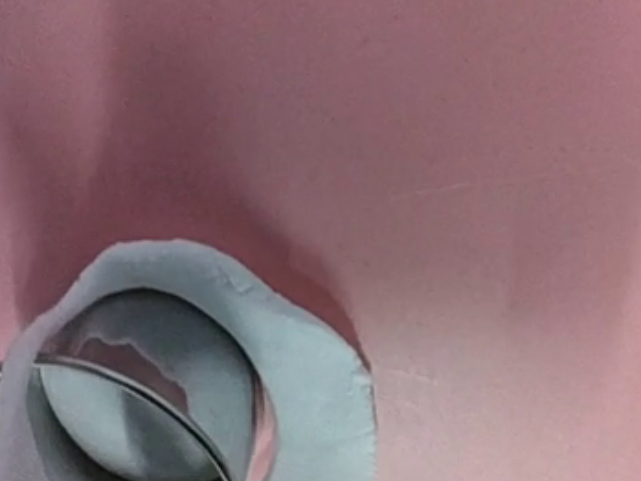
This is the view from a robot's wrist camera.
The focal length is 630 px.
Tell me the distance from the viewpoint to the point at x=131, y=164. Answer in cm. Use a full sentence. Relative to the camera, the point at x=131, y=164 sits at a depth of 13cm.
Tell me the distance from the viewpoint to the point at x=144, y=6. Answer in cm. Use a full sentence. Relative to the camera, the point at x=144, y=6 sits at a depth of 12cm.
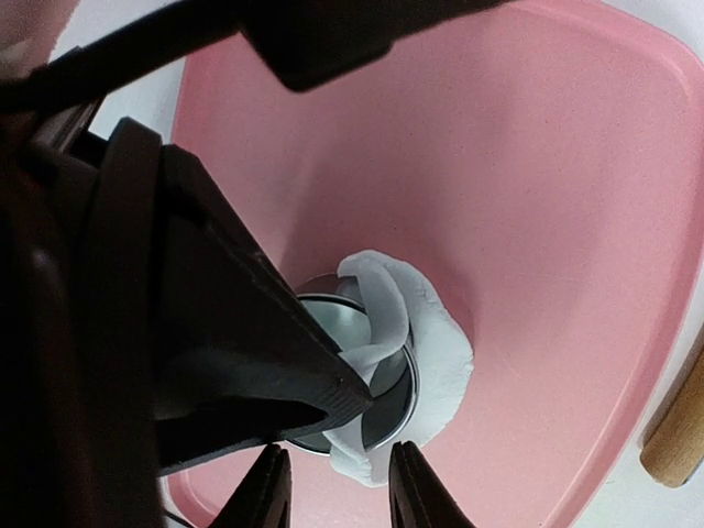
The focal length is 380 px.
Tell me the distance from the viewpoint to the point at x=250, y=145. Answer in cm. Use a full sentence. Relative to the camera, the point at x=250, y=145 sits at a depth of 14cm.
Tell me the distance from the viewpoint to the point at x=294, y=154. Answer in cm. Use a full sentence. Relative to the camera, the point at x=294, y=154 sits at a depth of 14cm.
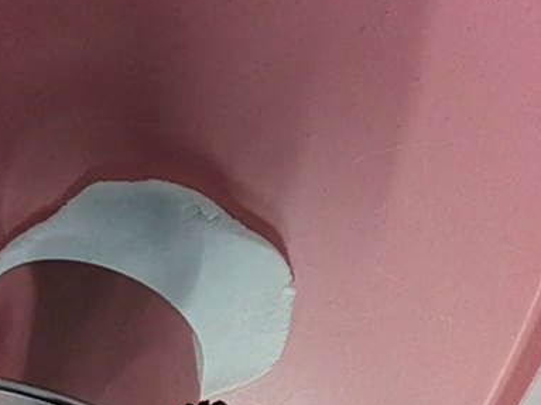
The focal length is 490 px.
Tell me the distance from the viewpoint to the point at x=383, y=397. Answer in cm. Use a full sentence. Relative to the camera, the point at x=383, y=397 sits at a depth of 17cm.
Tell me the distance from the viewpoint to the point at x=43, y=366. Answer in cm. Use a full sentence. Relative to the camera, the point at x=43, y=366 sits at a depth of 7cm.
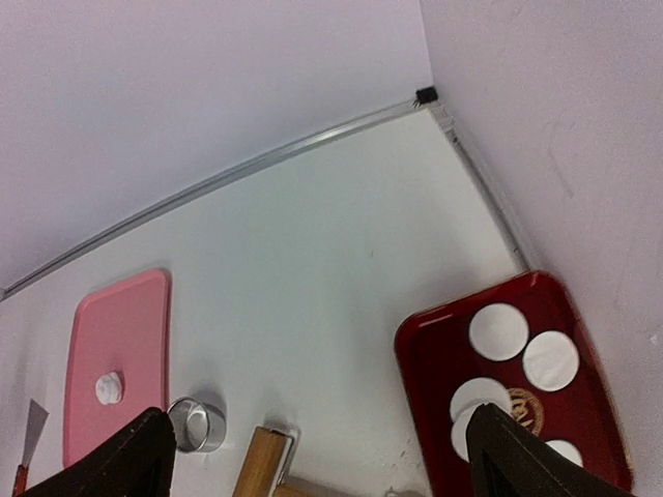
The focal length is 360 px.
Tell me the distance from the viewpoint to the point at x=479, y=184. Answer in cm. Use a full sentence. Relative to the camera, the point at x=479, y=184 sits at a depth of 38cm.
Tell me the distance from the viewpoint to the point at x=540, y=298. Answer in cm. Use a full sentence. Relative to the camera, the point at x=540, y=298 sits at a depth of 29cm.
